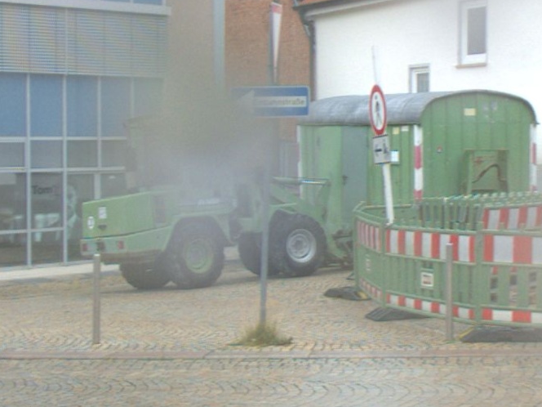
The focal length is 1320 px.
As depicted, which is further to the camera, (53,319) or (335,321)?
(53,319)

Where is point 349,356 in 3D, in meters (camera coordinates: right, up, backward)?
(0.74, -1.37, -12.40)

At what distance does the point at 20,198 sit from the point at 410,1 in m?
14.8

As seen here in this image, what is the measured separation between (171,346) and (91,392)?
2.46 m

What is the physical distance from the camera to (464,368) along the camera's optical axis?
12.8 metres

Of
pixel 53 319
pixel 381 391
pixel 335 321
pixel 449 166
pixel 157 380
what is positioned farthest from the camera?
pixel 449 166

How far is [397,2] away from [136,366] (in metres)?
16.4

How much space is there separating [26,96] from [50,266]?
3884mm

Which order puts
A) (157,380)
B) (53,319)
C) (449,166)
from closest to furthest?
(157,380), (53,319), (449,166)

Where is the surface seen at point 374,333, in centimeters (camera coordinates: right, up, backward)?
(109, -129, -1377)

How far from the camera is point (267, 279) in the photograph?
21.7 m

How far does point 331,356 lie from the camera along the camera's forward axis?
12478 millimetres

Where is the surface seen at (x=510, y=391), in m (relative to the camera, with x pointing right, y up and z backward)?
(1.89, -1.41, -10.30)

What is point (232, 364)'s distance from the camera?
1246cm

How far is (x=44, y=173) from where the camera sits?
31.9 meters

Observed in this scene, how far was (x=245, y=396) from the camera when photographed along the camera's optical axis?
34.9 ft

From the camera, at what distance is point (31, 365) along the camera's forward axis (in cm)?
1301

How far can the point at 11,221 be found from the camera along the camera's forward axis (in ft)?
123

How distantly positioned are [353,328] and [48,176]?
2416 cm

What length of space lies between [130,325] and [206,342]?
2.13 meters

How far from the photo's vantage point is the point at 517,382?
35.1ft

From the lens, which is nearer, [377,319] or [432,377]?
[432,377]
